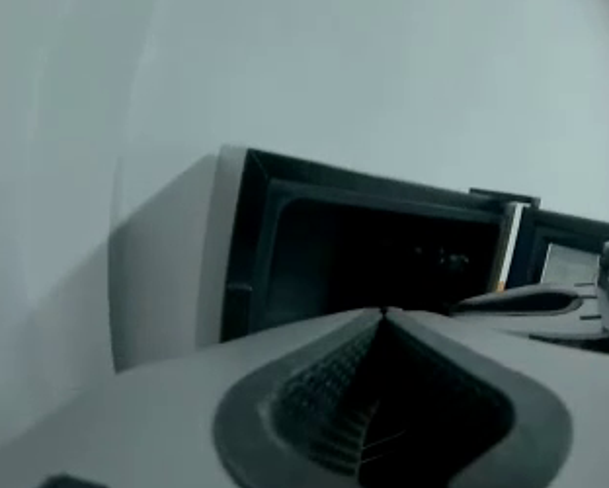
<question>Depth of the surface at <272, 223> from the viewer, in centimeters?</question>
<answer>24.6 cm</answer>
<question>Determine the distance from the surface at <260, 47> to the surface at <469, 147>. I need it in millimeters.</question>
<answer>625 mm</answer>
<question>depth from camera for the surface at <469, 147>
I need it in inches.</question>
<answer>28.5 in</answer>
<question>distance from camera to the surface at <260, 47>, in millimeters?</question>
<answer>506 mm</answer>
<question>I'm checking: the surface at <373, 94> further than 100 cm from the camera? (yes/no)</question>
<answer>no</answer>
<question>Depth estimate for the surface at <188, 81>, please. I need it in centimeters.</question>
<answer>49.6 cm</answer>
